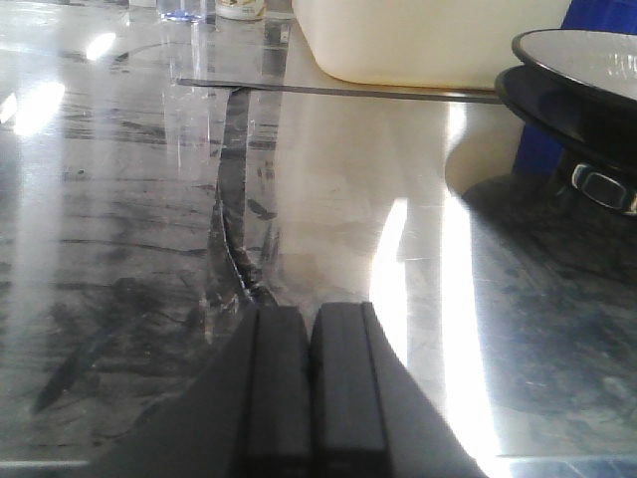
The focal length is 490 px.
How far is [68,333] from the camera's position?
0.184m

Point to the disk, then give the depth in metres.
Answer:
(587, 55), 0.345 metres

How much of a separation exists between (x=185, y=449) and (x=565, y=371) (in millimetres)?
176

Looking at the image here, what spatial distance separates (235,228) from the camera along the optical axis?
0.246 metres

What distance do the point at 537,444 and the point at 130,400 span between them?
0.448 feet

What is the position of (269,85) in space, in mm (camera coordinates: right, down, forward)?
(-32, -114, 422)

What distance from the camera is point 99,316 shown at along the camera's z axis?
19.2 cm

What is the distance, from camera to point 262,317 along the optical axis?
0.311 feet

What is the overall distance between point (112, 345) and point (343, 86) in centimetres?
32.3

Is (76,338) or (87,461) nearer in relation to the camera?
(87,461)

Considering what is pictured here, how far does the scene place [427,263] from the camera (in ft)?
0.779

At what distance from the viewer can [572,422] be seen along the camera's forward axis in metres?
0.173

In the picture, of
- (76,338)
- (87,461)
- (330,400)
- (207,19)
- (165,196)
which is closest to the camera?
(330,400)

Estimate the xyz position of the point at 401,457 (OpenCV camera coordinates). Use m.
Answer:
(0.012, 0.031, 0.064)

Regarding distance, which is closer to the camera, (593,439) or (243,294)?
(593,439)

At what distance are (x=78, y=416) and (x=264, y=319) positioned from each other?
0.331ft

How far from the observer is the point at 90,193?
0.259m

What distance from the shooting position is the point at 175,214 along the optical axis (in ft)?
0.824
